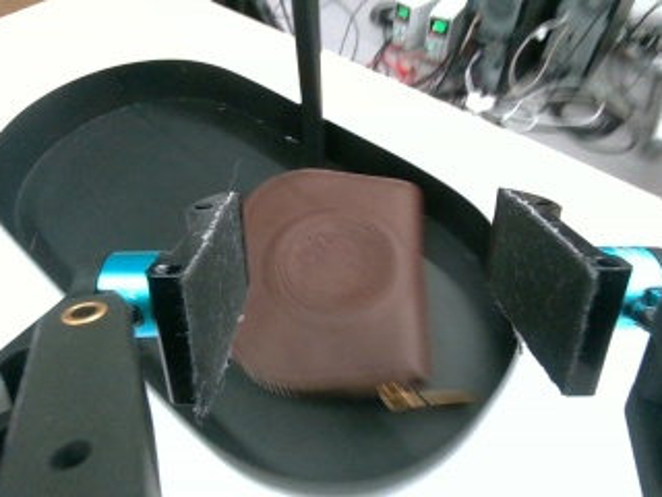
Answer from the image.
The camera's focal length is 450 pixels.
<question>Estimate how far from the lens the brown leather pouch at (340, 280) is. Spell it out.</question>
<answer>eighteen centimetres</answer>
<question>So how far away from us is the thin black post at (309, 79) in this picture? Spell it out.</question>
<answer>twenty-two centimetres</answer>
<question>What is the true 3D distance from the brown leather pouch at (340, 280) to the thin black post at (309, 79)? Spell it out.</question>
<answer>ten centimetres</answer>
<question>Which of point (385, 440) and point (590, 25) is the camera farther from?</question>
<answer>point (590, 25)</answer>
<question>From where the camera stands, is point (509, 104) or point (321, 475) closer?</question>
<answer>point (321, 475)</answer>
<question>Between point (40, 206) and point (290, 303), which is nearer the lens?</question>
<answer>point (290, 303)</answer>
